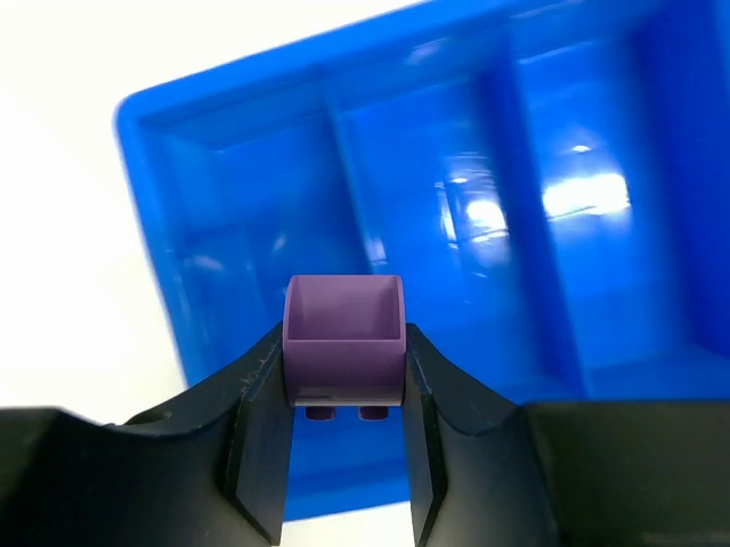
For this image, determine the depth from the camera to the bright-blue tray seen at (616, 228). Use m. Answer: Roughly 0.25 meters from the viewpoint.
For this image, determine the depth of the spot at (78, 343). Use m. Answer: Roughly 0.29 meters from the viewpoint.
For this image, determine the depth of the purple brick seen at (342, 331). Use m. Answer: Roughly 0.12 meters from the viewpoint.
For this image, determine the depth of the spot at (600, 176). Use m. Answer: Roughly 0.24 meters from the viewpoint.
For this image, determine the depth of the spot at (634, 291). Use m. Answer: Roughly 0.25 meters from the viewpoint.
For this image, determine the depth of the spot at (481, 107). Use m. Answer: Roughly 0.25 meters from the viewpoint.
